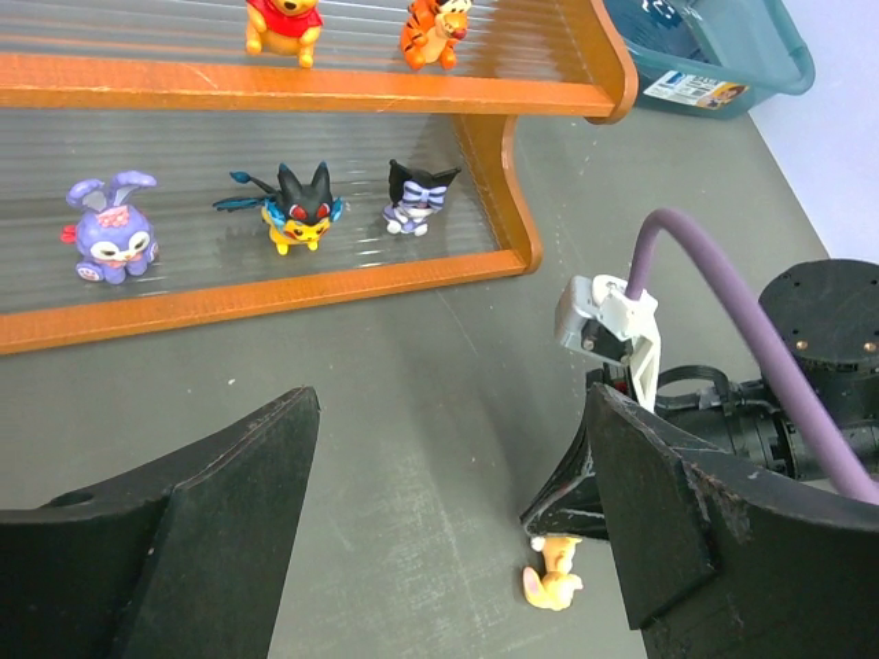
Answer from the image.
**Must the end effector translate rightward to align with the purple bunny at 110,229?**
Nope

**sideways move needed to align with the black-and-yellow toy at 297,207? Use centimeters. Reply in plain English.**
That's 9.0 cm left.

**Is the black-and-white toy at 416,197 found on the right side of the jaws from the camera's view?**
Nope

**Moving forward 31 cm along where it's aimed, does the hand stay short of the black-and-white toy at 416,197?**
Nope

**Along the approach axis only, how far from the fingertips to the purple bunny at 110,229? Use centimeters. Reply in plain English.**
Around 13.1 cm to go.

**How far does the hand need to go straight ahead to be even with the black-and-yellow toy at 297,207? Use centimeters. Reply in plain English.**
Approx. 17.5 cm.

